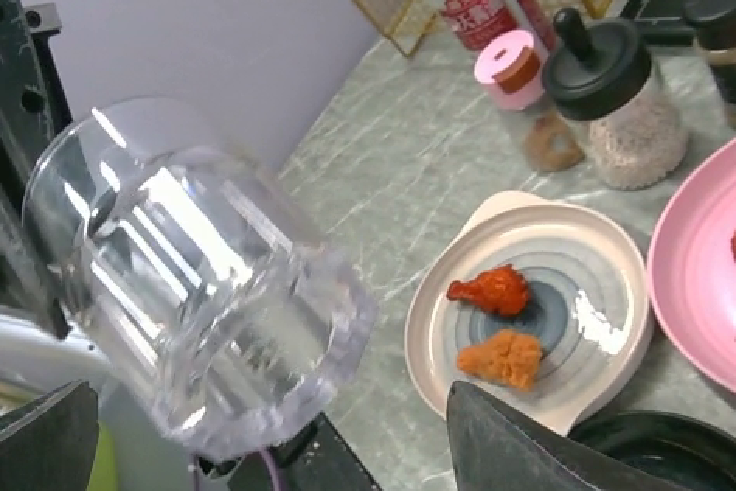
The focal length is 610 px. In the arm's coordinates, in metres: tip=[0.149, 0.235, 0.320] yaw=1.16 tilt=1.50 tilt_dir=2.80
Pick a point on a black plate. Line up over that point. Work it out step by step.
Black plate: at (674, 448)
Where the gripper would land: (297, 403)
Offset right in the picture ≈ 0.023 m
Offset up in the picture ≈ 0.066 m (as if seen from straight overhead; perspective puts the point's pixel below the landing spot)
Picture right, in the arm's axes = (cos(yaw), sin(yaw)) = (cos(1.16), sin(1.16)) = (0.399, 0.917)
Picture up, in the arm's axes = (-sin(yaw), cos(yaw)) = (-0.917, 0.399)
Move = offset right · picture right + offset up · picture up = 0.023 · (0.399, 0.917) + 0.066 · (-0.917, 0.399) = (-0.051, 0.047) m
Goal = tip + move = (0.149, 0.235) + (-0.051, 0.047) = (0.098, 0.282) m
Distance to move = √((-0.051)² + 0.047²) = 0.069 m
Lined up before moving (within 0.02 m)? 0.069 ≥ 0.02, so no
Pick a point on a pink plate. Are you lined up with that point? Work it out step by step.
Pink plate: at (694, 277)
Where the gripper would land: (297, 403)
Offset right in the picture ≈ 0.067 m
Offset up in the picture ≈ 0.170 m
Picture right, in the arm's axes = (cos(yaw), sin(yaw)) = (cos(1.16), sin(1.16)) = (0.399, 0.917)
Picture up, in the arm's axes = (-sin(yaw), cos(yaw)) = (-0.917, 0.399)
Move = offset right · picture right + offset up · picture up = 0.067 · (0.399, 0.917) + 0.170 · (-0.917, 0.399) = (-0.129, 0.129) m
Goal = tip + move = (0.149, 0.235) + (-0.129, 0.129) = (0.020, 0.364) m
Distance to move = √((-0.129)² + 0.129²) = 0.182 m
Lined up (within 0.02 m)? 0.182 ≥ 0.02, so no
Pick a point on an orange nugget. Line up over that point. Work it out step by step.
Orange nugget: at (508, 358)
Where the gripper would land: (297, 403)
Offset right in the picture ≈ -0.050 m (as if seen from straight overhead; perspective puts the point's pixel right of the landing spot)
Offset up in the picture ≈ 0.142 m
Picture right, in the arm's axes = (cos(yaw), sin(yaw)) = (cos(1.16), sin(1.16)) = (0.399, 0.917)
Picture up, in the arm's axes = (-sin(yaw), cos(yaw)) = (-0.917, 0.399)
Move = offset right · picture right + offset up · picture up = -0.050 · (0.399, 0.917) + 0.142 · (-0.917, 0.399) = (-0.150, 0.011) m
Goal = tip + move = (0.149, 0.235) + (-0.150, 0.011) = (-0.001, 0.246) m
Distance to move = √((-0.150)² + 0.011²) = 0.150 m
Lined up before moving (within 0.02 m)? 0.150 ≥ 0.02, so no
